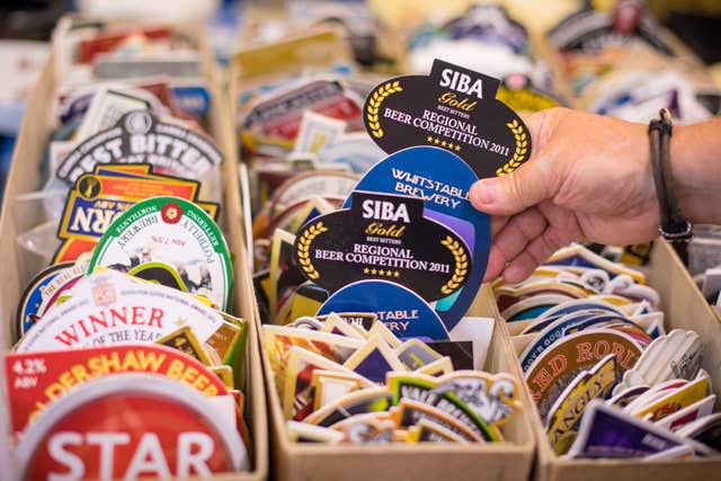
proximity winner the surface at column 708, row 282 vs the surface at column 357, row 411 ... the surface at column 357, row 411
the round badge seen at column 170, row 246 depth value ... 66 cm
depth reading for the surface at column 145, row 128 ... 76 cm
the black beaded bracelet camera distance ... 65 cm
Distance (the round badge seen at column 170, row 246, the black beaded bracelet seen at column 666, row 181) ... 27 cm
